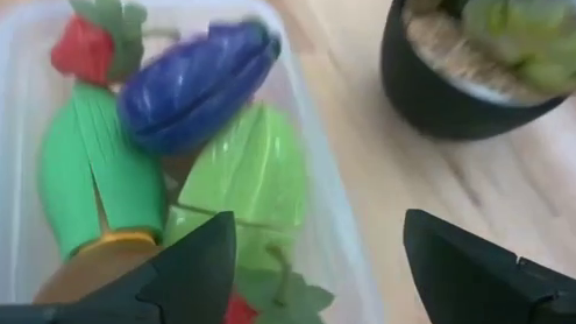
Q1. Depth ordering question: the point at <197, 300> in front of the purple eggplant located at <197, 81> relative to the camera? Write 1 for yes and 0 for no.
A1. 1

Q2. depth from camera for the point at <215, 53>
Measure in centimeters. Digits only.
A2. 13.8

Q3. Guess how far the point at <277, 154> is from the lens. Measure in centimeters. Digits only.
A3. 14.4

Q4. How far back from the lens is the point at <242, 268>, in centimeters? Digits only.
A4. 12.8

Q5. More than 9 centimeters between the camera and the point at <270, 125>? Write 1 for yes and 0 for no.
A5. 1

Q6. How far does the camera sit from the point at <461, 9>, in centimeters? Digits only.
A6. 18.7

